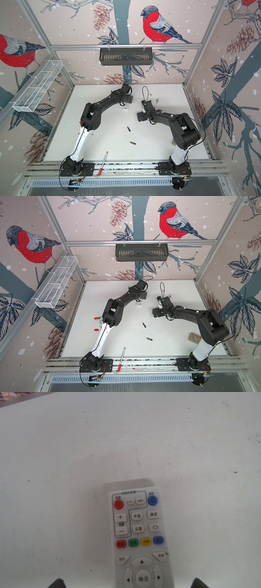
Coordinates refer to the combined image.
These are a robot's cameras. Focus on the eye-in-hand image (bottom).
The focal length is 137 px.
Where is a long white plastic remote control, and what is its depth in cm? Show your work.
Location: (140, 556)
Endpoints: (114, 564), (169, 558)
Span in the image = sqrt((169 - 114)^2 + (564 - 558)^2) = 55 px
True span: about 4.6 cm
Distance from the camera = focal length * true span / span in the image = 137 * 4.6 / 55 = 11.5 cm
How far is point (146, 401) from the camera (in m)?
0.160
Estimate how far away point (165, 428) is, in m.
0.152
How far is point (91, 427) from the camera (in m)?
0.158
